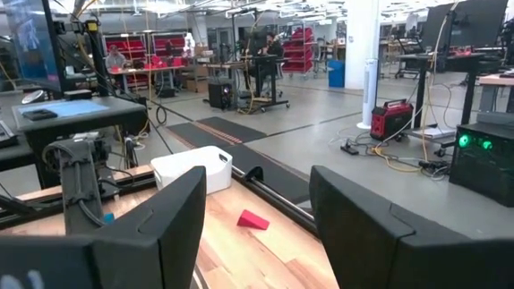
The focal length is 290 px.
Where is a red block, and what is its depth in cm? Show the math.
Position in the image: (250, 221)
Endpoints: (240, 217), (269, 222)
Apparent span = sqrt((269 - 240)^2 + (222 - 217)^2) = 29 px
Actual span ≈ 6.3 cm
Depth = focal length * actual span / apparent span = 290 * 6.3 / 29 = 63.0 cm
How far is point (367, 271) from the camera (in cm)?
6.9
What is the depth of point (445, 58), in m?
2.731
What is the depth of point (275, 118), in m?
4.673
